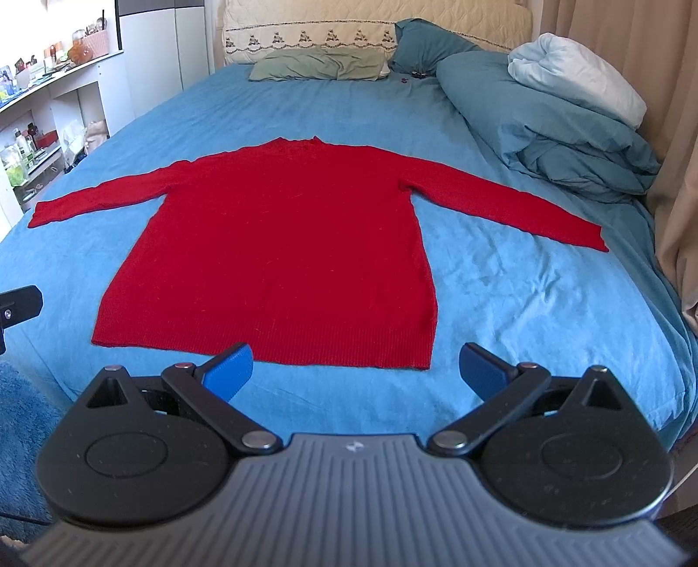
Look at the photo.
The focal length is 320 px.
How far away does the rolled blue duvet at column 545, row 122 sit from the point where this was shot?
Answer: Approx. 22.7 inches.
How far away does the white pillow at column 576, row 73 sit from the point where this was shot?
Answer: Approx. 19.2 inches.
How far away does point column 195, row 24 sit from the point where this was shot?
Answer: Approx. 49.3 inches.
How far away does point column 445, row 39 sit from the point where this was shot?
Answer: Approx. 48.9 inches.
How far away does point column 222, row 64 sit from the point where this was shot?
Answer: Approx. 60.5 inches.
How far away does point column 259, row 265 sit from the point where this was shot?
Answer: Approx. 16.3 inches.
